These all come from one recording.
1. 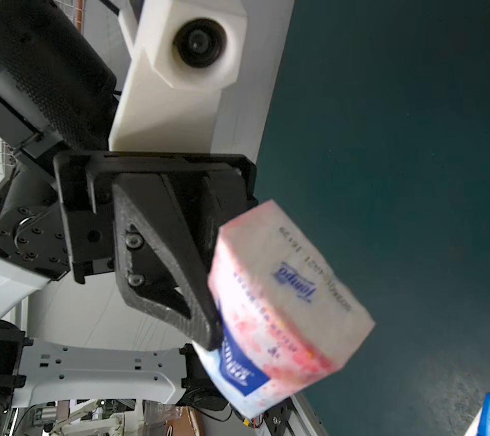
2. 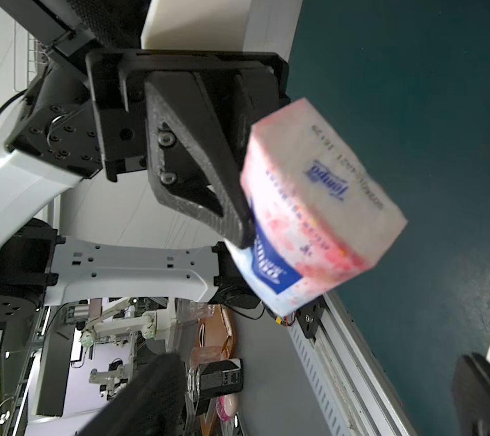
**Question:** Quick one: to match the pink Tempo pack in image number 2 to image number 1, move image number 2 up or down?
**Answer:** Down.

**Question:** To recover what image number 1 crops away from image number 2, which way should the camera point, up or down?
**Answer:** Down.

